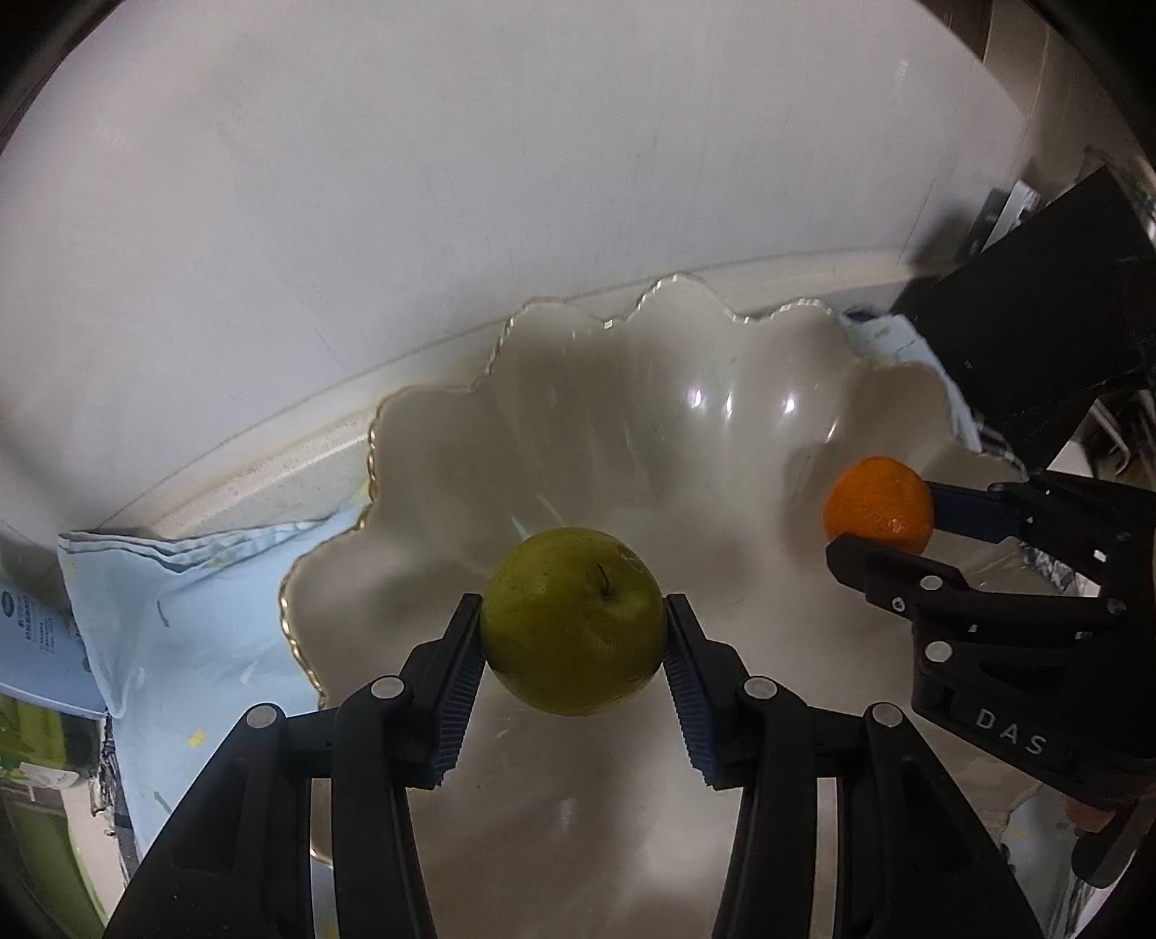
After rotating the photo 90 degrees counterclockwise, is the orange fruit at <881, 500> higher or lower than the green apple? Answer: Higher.
Is a rightward move in the image the correct choice for getting from the orange fruit at <881, 500> to the green apple? Answer: No.
